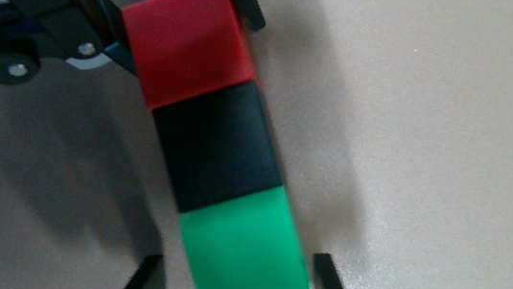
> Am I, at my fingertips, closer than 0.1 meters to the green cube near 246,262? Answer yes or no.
Yes
